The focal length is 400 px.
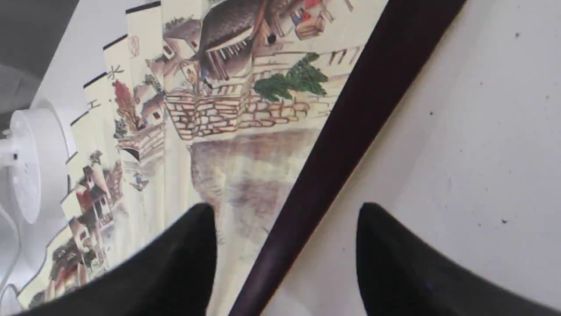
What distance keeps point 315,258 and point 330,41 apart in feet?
0.346

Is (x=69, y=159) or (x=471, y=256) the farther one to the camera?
(x=69, y=159)

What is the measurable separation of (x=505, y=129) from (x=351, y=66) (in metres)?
0.063

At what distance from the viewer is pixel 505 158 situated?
0.134 meters

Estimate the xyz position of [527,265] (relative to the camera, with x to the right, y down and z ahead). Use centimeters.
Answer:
(8.0, 4.2, 13.3)

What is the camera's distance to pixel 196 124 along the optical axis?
0.244 meters

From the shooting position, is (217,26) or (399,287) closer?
(399,287)

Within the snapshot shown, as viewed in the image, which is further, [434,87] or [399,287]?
[434,87]

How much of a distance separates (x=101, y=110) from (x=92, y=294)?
32.6cm

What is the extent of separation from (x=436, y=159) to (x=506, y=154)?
0.079 ft

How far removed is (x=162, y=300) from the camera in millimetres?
73

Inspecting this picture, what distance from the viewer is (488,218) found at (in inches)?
5.51

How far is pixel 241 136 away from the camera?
21.6cm

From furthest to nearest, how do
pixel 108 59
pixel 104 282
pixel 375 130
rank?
pixel 108 59
pixel 375 130
pixel 104 282

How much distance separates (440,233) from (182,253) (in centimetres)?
10.5

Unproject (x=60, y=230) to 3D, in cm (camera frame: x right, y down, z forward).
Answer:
(-27.6, 11.6, 49.8)

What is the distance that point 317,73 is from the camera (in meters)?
0.181

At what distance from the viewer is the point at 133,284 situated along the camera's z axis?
0.235 ft

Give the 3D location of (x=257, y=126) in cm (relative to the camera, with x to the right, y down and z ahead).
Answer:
(-1.3, -0.5, 20.7)

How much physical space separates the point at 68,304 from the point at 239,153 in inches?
6.12

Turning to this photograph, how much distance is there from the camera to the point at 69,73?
43.1 centimetres

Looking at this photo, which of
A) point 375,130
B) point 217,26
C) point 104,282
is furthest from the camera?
point 217,26

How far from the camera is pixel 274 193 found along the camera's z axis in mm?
205
